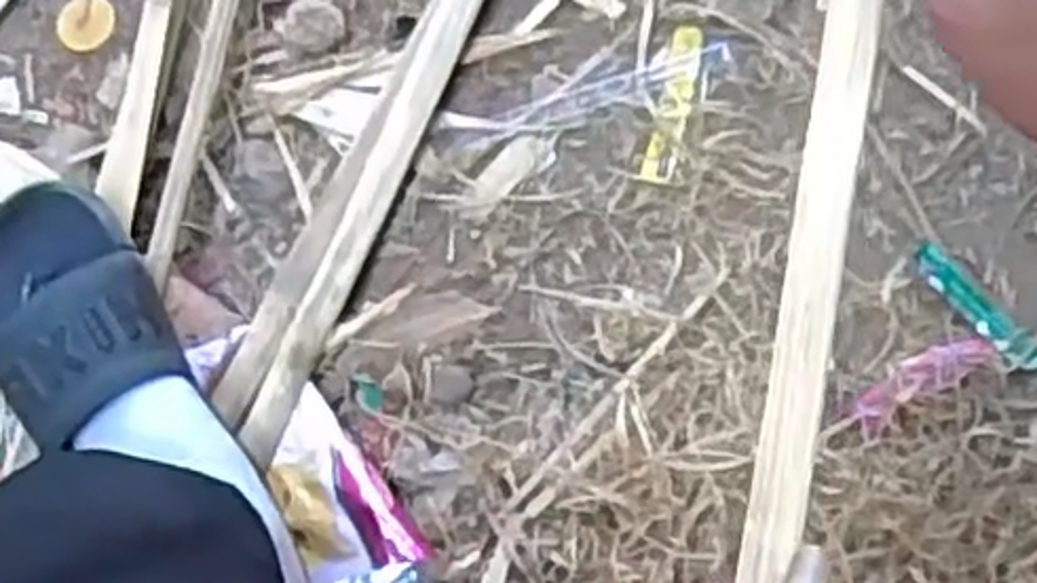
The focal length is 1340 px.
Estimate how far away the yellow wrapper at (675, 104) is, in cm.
79.8
